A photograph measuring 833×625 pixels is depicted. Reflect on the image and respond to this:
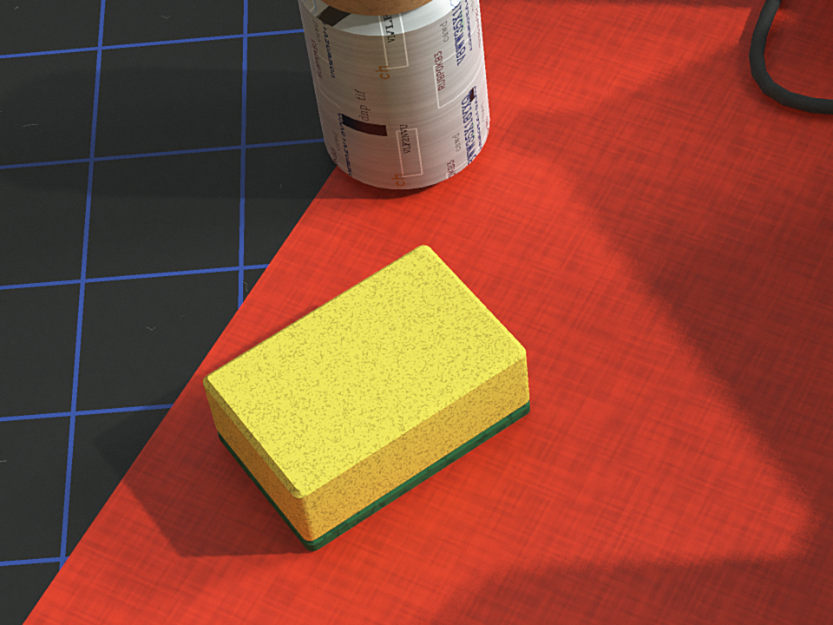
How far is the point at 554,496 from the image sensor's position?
0.723 meters

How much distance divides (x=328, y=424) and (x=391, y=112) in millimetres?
126

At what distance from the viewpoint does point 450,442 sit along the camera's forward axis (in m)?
0.723

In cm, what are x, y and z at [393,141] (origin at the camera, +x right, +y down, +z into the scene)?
(-0.8, -6.2, 77.9)

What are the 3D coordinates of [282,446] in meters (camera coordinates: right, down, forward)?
(-0.044, 0.044, 0.700)

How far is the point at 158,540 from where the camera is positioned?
726 millimetres

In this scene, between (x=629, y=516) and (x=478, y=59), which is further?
(x=478, y=59)

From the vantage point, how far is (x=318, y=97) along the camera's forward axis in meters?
0.789

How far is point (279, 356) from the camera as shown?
72.2 centimetres

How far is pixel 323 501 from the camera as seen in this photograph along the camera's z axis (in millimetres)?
699

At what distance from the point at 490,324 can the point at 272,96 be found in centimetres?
17.0

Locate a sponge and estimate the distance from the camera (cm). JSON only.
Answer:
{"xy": [369, 396], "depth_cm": 70.9}

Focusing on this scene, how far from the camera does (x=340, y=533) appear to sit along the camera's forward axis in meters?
0.719

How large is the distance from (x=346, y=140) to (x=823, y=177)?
17.7 centimetres

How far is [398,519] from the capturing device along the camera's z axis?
2.372ft

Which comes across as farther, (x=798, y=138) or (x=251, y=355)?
(x=798, y=138)

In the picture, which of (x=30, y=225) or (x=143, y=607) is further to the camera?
(x=30, y=225)

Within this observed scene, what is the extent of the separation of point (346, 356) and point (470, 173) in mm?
121
